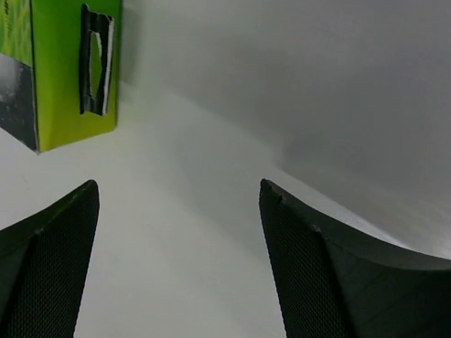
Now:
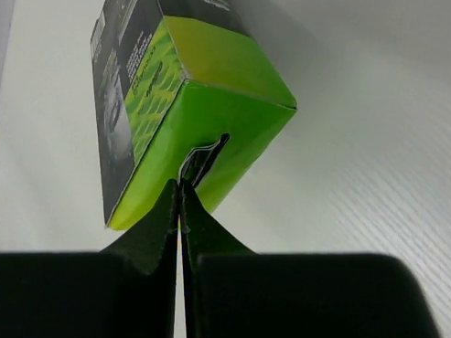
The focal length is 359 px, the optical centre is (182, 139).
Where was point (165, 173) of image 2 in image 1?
moved
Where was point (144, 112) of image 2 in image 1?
moved
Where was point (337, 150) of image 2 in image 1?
[174, 93]
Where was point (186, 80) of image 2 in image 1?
moved
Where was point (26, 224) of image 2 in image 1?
out of view
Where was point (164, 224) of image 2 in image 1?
on the gripper
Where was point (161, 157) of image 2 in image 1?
moved
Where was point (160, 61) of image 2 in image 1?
moved
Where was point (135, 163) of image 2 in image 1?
moved
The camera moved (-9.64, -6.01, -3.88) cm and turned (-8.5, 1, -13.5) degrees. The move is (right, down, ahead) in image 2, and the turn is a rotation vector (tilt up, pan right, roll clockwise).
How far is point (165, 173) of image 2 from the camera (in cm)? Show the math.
Same point in image 1: it moved, so can't triangulate
Depth by eye ≈ 14.9 cm
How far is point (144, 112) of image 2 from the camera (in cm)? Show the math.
Same point in image 1: it moved, so can't triangulate
Depth by eye ≈ 15.6 cm
